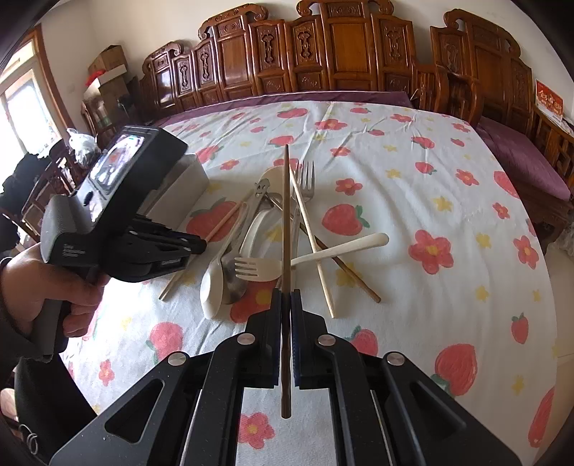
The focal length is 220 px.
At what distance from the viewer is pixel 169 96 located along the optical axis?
130.0cm

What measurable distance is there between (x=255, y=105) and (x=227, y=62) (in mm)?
501

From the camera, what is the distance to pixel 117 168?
10.7cm

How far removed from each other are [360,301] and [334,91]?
1113 mm

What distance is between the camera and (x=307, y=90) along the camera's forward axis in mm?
1015

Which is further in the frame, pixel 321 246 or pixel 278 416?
pixel 321 246

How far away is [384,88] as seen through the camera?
855 millimetres

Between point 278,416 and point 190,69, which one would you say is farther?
point 190,69

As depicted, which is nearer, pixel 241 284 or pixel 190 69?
pixel 241 284

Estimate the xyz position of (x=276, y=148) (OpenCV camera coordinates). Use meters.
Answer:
(-0.017, -0.169, 0.377)

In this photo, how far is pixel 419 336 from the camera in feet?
0.49

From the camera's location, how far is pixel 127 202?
10.9 cm

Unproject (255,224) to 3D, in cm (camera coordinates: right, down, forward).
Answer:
(-3.2, -1.9, 23.3)

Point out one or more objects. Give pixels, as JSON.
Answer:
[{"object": "dark chopstick", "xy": [286, 215]}]

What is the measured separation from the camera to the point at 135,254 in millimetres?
116

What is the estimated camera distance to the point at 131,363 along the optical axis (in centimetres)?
17.2

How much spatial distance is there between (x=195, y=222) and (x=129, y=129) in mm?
171

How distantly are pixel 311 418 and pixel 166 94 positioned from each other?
2.02 meters
